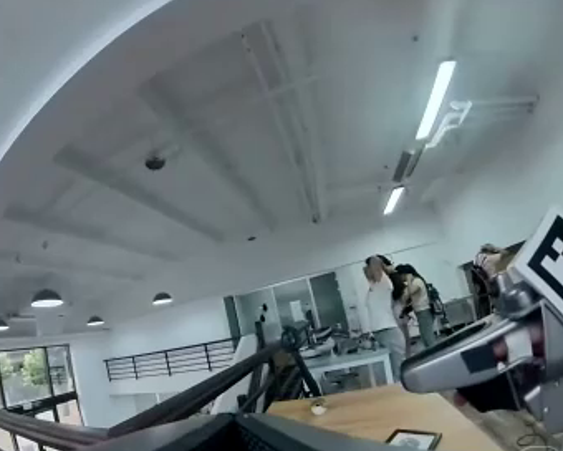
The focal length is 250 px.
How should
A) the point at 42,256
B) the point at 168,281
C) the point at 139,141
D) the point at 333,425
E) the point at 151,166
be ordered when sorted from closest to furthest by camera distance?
the point at 333,425 → the point at 151,166 → the point at 139,141 → the point at 42,256 → the point at 168,281

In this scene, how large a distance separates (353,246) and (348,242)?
15.1cm

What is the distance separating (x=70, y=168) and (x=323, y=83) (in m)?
3.317

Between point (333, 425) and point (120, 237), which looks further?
point (120, 237)

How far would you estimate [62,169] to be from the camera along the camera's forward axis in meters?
2.743

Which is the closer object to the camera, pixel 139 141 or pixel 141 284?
pixel 139 141

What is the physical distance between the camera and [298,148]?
3851 mm

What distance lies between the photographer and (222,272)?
6.630m

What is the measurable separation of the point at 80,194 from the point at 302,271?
5148mm

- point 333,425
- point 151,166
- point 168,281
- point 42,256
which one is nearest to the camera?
point 333,425

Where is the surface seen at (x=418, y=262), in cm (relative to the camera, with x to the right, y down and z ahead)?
(346.4, 79.0, 607.8)

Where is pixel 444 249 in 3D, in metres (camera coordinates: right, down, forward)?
(4.175, 0.413, 6.054)

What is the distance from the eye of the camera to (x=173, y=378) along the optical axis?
5954mm

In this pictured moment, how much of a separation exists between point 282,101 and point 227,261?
4.680 meters

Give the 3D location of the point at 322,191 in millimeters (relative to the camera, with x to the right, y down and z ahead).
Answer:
(792, -673, 5091)

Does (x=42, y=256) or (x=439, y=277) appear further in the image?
(x=439, y=277)

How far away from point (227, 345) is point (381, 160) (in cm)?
576.7

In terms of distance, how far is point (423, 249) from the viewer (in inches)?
241.93

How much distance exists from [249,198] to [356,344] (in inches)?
135.90

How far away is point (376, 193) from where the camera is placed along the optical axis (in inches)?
229.58

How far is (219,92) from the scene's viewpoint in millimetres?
2711

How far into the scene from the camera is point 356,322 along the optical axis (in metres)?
6.101

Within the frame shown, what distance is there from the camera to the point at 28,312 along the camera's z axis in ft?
13.370
